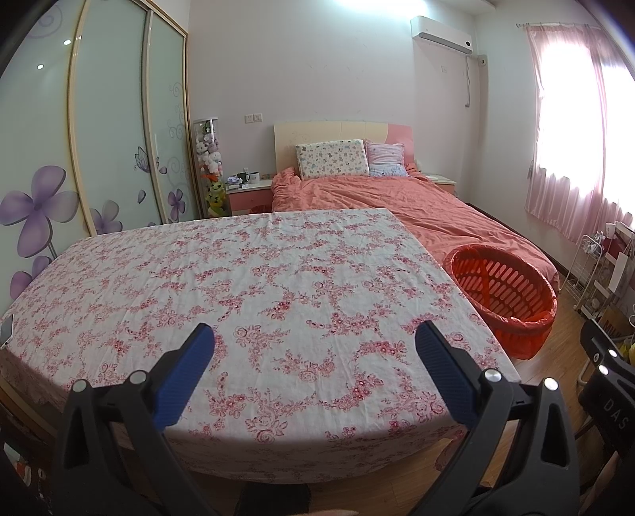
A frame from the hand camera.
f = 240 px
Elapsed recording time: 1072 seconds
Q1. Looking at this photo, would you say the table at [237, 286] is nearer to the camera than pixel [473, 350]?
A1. No

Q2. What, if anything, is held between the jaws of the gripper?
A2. The gripper does not appear to be holding anything, as its jaws are open and apart.

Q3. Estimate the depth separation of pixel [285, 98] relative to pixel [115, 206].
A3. About 100.1 centimetres

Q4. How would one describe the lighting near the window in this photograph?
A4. Strong daylight makes the window area appear overexposed and nearly white.

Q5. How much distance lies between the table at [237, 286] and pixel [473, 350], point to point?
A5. About 36.0 centimetres

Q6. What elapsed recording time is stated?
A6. 1072 seconds.

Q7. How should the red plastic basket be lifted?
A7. Grip it firmly by the rim.

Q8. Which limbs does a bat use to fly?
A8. A bat flies using its forelimbs, which have developed into wings.

